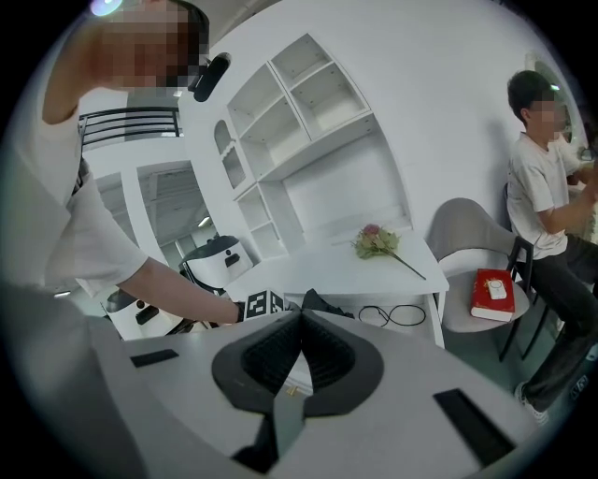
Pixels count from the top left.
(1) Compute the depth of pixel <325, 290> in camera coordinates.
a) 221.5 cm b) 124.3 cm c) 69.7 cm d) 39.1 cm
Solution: d)
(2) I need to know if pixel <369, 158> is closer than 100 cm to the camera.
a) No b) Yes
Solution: b)
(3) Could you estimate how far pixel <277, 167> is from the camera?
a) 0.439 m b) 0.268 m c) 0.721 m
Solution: c)
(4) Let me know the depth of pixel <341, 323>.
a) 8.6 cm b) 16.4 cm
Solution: a)
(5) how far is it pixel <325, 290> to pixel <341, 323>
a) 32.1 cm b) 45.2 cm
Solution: a)
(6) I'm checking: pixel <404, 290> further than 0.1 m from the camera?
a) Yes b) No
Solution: a)
